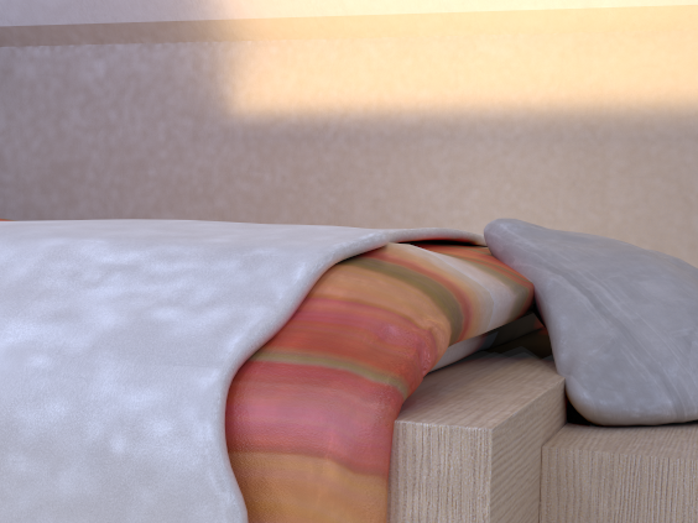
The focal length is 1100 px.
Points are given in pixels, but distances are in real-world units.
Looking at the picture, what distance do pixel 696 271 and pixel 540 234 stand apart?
9.2 inches

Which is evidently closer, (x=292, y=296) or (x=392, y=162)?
(x=292, y=296)

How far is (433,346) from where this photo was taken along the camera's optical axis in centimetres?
100

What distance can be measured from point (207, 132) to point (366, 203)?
741 millimetres

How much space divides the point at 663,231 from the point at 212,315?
10.1ft

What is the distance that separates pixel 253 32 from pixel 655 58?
5.12 ft

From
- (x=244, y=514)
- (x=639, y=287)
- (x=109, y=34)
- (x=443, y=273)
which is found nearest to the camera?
(x=244, y=514)

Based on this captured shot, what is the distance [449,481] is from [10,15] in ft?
13.9

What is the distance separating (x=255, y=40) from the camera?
438 centimetres

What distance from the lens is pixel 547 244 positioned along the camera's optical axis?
1.50 m

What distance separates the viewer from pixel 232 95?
442cm

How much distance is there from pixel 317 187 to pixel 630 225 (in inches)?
47.9

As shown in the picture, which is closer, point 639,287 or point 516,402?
point 516,402

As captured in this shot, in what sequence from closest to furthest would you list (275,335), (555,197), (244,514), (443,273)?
1. (244,514)
2. (275,335)
3. (443,273)
4. (555,197)

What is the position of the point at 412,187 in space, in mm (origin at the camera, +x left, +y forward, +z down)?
(-242, 4155, -281)

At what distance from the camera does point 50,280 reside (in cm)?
111

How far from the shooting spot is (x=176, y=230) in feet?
4.03

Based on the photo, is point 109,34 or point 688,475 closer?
point 688,475

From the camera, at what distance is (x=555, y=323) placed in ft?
4.23

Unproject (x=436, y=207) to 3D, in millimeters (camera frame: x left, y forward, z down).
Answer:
(-329, 4123, -205)

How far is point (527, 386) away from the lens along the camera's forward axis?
1130 mm

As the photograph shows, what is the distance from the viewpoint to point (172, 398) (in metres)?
0.94

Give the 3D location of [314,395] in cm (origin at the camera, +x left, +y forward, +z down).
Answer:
(3, 92, 11)
